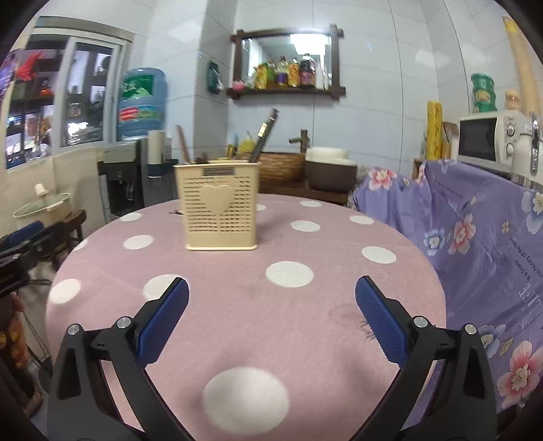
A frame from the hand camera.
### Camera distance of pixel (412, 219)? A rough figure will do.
roughly 723mm

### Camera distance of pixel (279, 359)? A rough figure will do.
roughly 166mm

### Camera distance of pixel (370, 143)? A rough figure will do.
roughly 1152mm

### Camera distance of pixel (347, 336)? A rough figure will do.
roughly 190mm

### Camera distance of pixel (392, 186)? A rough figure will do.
roughly 755mm

